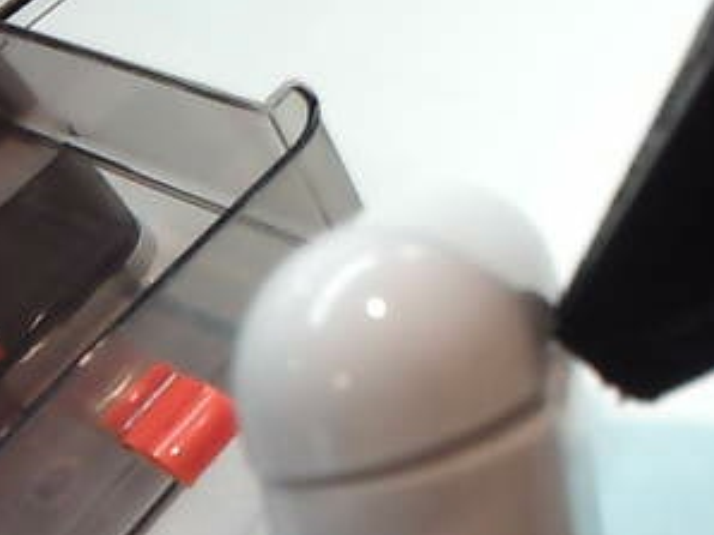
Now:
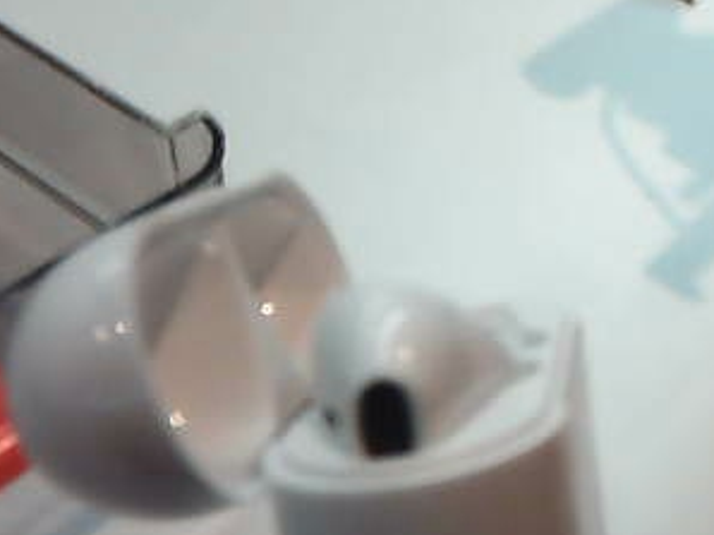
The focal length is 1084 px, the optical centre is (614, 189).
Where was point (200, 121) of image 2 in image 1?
[292, 90]
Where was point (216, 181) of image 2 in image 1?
[321, 140]
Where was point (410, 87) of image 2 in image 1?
[521, 19]
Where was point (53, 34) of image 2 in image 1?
[190, 66]
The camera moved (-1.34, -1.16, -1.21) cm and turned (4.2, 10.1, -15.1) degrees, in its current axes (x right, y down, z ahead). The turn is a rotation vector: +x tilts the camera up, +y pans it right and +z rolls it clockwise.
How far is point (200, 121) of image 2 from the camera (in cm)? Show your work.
In image 1: (292, 90)
Lens distortion: small
Without the rotation = (292, 90) rotated by (-4.2, -10.1, 15.1) degrees = (105, 53)
Shift in x = 105 - 200 = -95 px
Pixels from centre = 105 - 614 = -509 px
Depth = (focal length * move right - pixels from centre * move ahead) / shift = (1084 * (-1.34) - (-509) * (-1.21)) / (-95) = (-1452.56 - 615.89) / (-95) = -2068.45 / (-95) = 21.8 cm
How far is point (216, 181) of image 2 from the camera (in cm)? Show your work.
In image 1: (321, 140)
Lens distortion: small
Without the rotation = (321, 140) rotated by (-4.2, -10.1, 15.1) degrees = (121, 113)
Shift in x = 121 - 216 = -95 px
Pixels from centre = 121 - 614 = -493 px
Depth = (focal length * move right - pixels from centre * move ahead) / shift = (1084 * (-1.34) - (-493) * (-1.21)) / (-95) = (-1452.56 - 596.53) / (-95) = -2049.09 / (-95) = 21.6 cm
